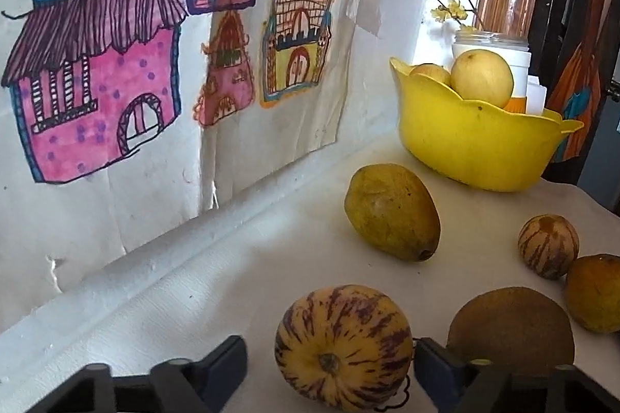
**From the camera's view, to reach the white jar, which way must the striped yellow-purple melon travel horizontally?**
Right

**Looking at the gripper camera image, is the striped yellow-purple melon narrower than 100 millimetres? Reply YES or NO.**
YES

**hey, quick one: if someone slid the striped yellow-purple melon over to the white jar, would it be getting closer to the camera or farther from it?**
Farther

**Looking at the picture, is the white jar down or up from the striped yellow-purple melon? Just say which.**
Up

